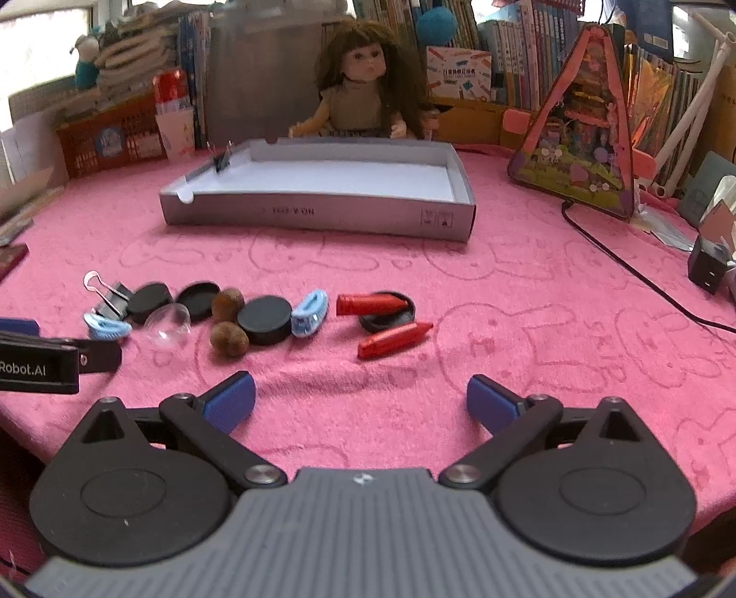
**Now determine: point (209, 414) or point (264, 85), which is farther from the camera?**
point (264, 85)

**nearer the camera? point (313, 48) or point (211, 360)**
point (211, 360)

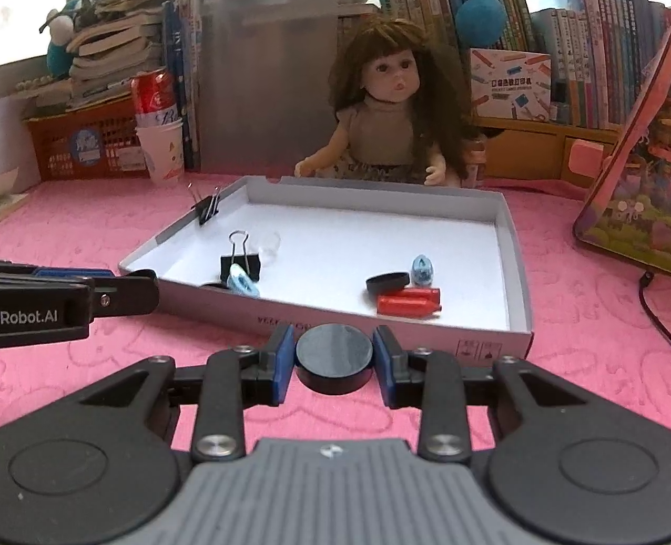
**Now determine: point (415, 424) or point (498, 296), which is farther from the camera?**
point (498, 296)

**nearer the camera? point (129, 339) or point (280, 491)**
point (280, 491)

